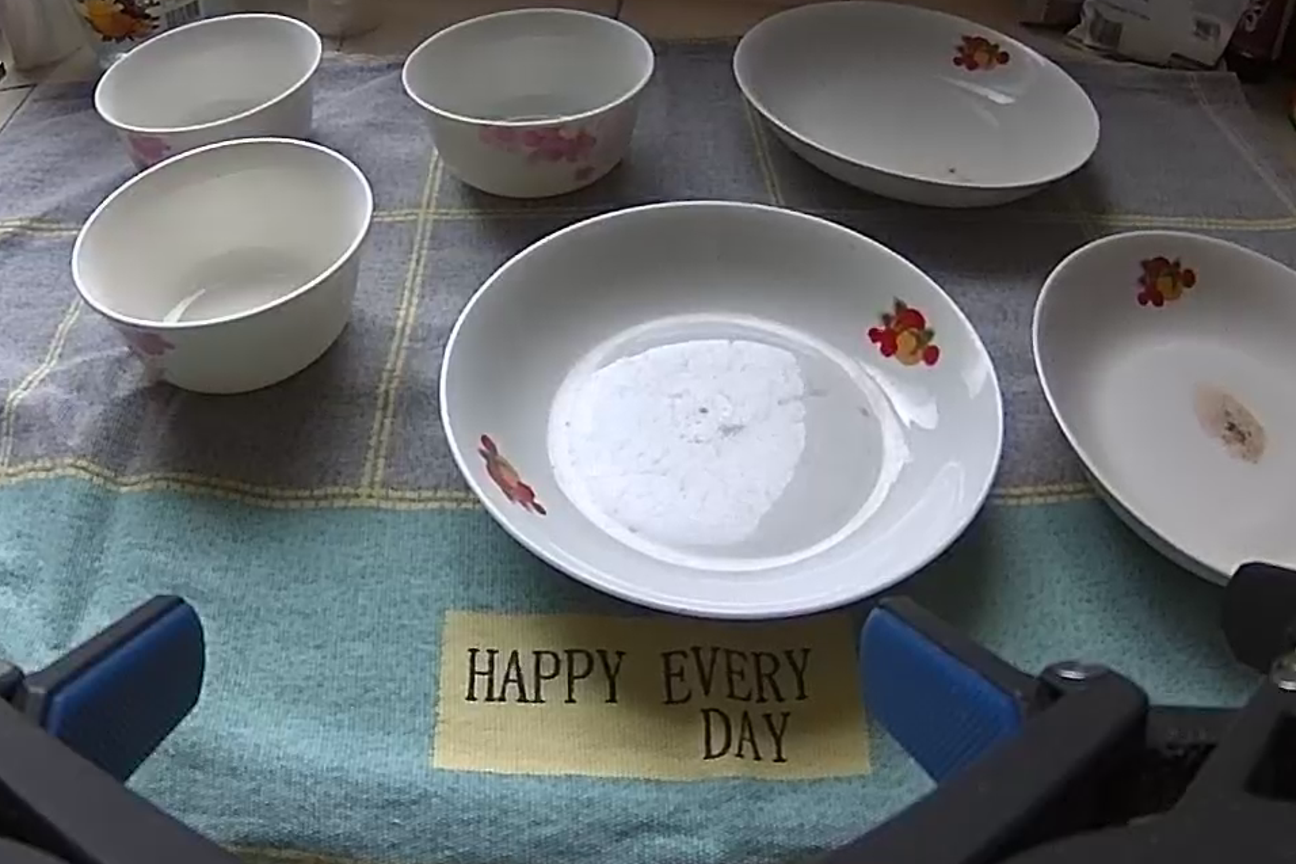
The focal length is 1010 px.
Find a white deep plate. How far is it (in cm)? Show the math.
Position in the image: (716, 407)
Edges: (442, 410), (1001, 410)
Apparent size = 1001 - 442 = 559 px
Physical size ≈ 17.9 cm
Depth = focal length × physical size / apparent size = 1010 × 17.9 / 559 = 32.3 cm
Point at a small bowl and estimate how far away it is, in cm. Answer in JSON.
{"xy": [528, 95], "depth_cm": 47.4}
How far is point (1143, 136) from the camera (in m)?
0.474
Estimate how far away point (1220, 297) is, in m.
0.353
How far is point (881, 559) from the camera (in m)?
0.274
